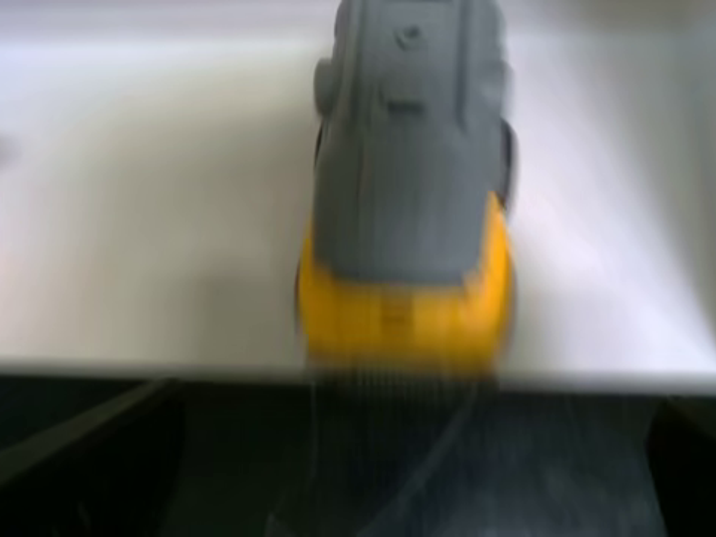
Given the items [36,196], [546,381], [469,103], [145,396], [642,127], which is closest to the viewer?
[145,396]

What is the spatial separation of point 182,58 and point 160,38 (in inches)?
0.66

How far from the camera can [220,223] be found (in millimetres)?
186

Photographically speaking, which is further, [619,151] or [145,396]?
[619,151]

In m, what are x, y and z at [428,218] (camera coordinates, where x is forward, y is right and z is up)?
(0.108, 0.016, 0.011)

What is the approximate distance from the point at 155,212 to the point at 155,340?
1.97 inches

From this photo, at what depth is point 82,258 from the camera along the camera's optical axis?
18.9 cm

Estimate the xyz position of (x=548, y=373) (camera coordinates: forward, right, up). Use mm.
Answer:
(154, 63, -35)

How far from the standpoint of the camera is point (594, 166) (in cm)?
17.5

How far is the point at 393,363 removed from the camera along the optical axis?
0.406 ft

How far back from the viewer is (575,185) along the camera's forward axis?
0.568 feet

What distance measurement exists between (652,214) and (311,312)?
128mm

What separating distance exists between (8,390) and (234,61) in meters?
0.153

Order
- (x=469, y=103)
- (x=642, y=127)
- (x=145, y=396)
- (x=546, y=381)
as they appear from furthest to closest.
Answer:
(x=642, y=127), (x=546, y=381), (x=469, y=103), (x=145, y=396)

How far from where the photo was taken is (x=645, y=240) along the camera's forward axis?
163 mm

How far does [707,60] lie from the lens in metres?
0.169

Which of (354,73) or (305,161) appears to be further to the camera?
(305,161)

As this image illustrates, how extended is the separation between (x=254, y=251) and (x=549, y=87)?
0.132 m

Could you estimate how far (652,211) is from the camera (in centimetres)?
16.6

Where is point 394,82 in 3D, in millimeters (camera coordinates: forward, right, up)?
(116, 9, 45)

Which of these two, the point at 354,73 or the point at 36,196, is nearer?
the point at 354,73

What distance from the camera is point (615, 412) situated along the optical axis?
0.504 feet

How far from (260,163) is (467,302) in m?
0.109
